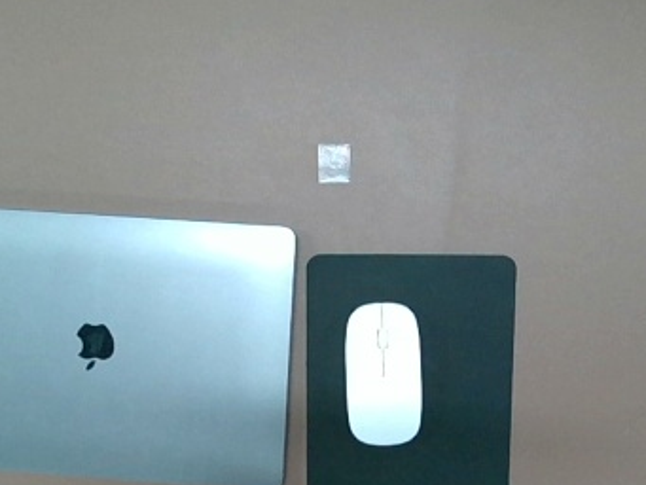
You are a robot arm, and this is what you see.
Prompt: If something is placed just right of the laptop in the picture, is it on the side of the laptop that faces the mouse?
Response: yes

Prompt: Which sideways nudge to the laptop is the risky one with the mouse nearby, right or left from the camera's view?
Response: right

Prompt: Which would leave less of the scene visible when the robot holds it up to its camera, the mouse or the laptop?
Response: the laptop

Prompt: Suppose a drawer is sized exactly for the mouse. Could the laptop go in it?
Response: no

